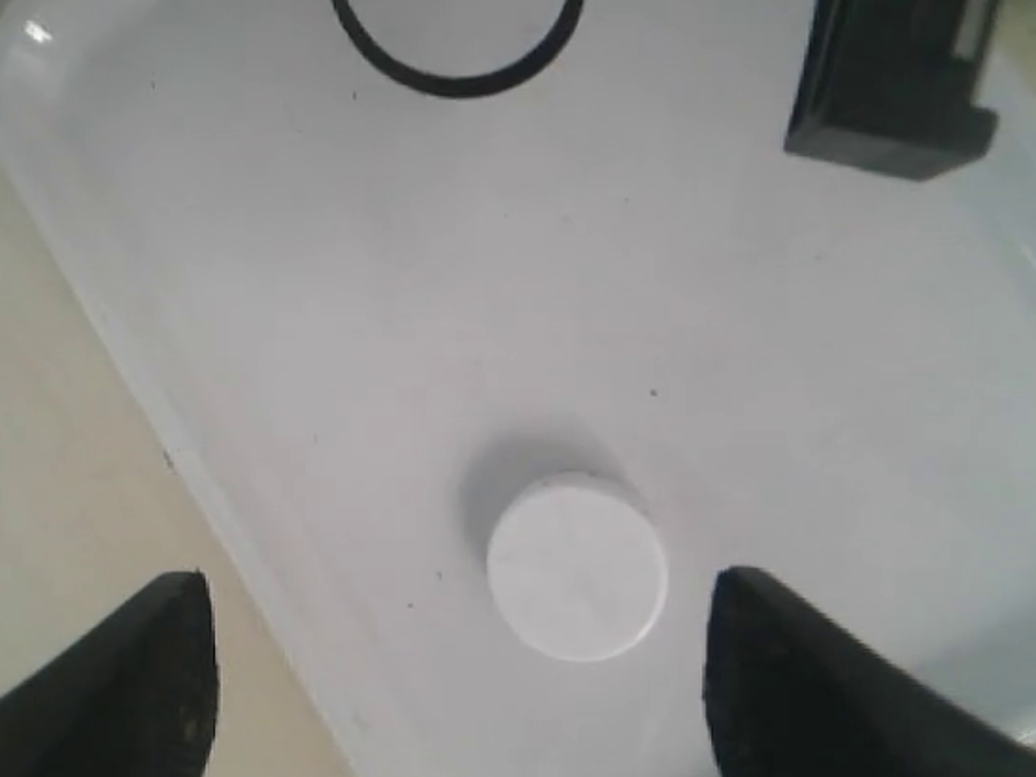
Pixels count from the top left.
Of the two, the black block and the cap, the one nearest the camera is the black block.
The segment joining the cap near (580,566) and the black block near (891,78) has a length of 134 mm.
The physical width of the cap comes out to 41 mm.
